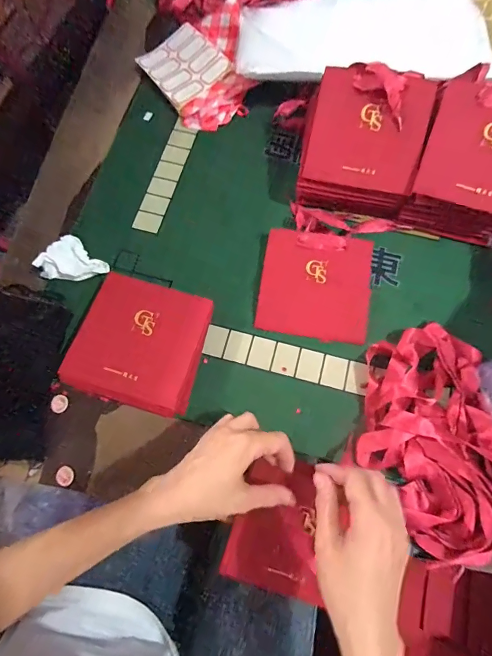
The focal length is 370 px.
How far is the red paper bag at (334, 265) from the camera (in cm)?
49.5
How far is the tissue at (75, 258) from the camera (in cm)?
49.3
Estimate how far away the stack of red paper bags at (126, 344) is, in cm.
45.4
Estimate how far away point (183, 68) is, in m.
0.598
